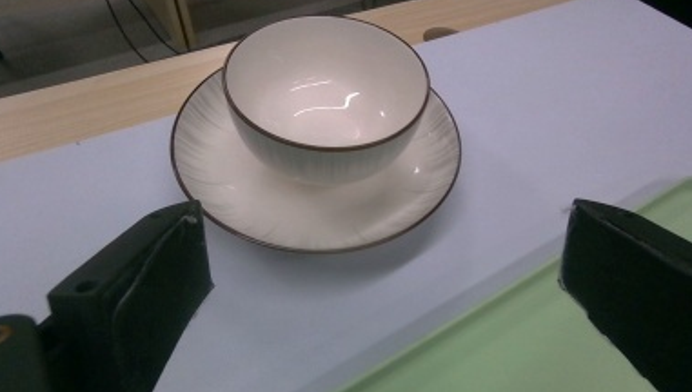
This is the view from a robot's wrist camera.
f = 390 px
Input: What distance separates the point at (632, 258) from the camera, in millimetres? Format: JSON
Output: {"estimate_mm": 73}
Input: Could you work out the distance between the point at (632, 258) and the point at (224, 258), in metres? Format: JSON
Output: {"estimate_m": 0.193}
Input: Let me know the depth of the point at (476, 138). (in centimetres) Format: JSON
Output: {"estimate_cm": 29.5}
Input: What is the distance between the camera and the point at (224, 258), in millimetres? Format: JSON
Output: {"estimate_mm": 221}
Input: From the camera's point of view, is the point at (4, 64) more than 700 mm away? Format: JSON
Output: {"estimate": true}
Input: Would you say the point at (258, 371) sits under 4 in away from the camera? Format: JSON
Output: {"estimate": false}
